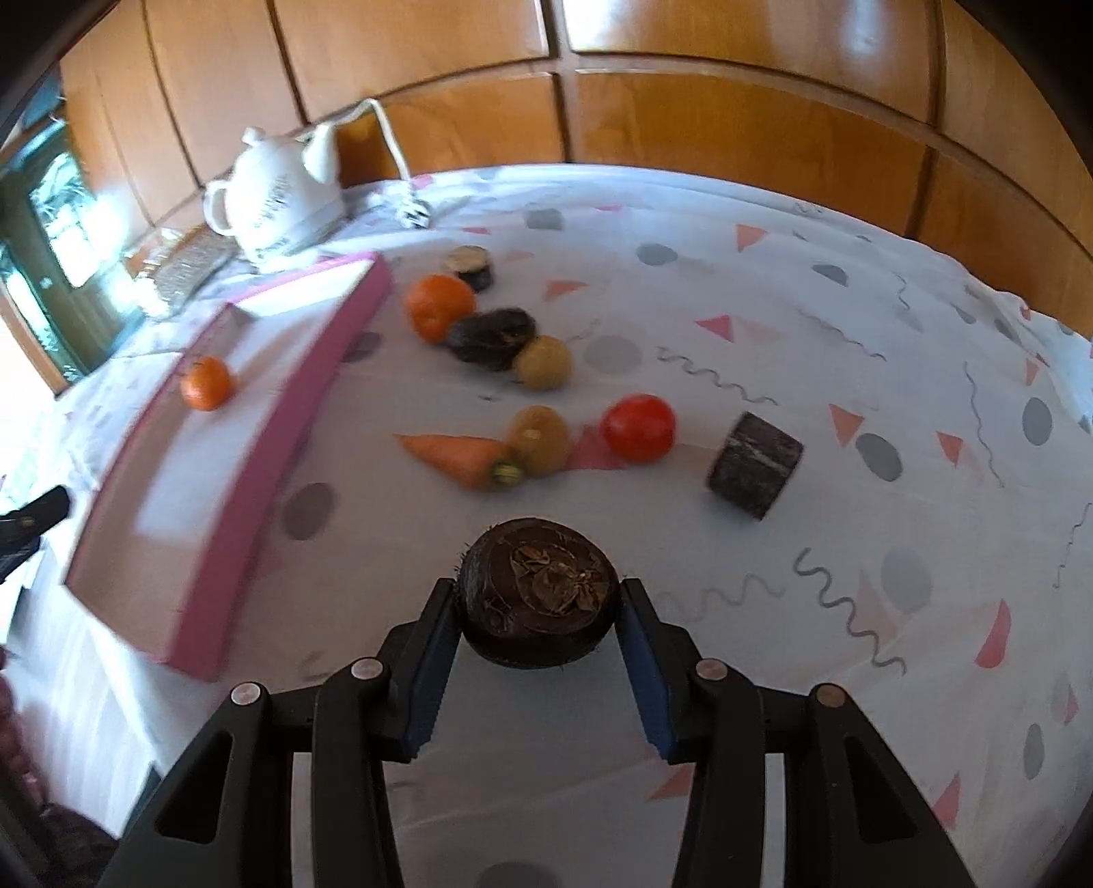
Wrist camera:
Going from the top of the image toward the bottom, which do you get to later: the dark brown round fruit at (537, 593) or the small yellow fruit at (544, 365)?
the dark brown round fruit
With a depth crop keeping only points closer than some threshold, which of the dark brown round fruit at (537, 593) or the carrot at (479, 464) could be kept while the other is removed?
the dark brown round fruit
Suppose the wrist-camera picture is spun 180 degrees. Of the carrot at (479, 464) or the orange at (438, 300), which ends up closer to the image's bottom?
the orange
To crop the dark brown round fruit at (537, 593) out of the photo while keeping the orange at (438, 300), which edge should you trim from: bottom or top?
bottom
